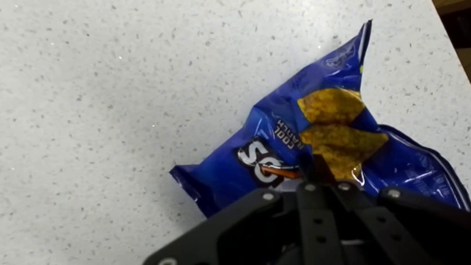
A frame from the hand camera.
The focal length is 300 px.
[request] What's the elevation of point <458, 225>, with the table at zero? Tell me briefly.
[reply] It's 0.114 m up.
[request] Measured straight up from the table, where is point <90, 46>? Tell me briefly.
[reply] Its height is 0.000 m.
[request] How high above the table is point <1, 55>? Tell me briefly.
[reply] Its height is 0.000 m.
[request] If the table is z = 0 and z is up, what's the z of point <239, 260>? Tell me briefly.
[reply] It's 0.111 m up.
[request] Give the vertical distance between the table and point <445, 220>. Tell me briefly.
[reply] It's 0.111 m up.
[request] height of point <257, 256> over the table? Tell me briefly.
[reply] Its height is 0.103 m.
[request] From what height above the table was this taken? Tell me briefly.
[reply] The camera is at 0.202 m.
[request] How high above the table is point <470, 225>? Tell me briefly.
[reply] Its height is 0.115 m.
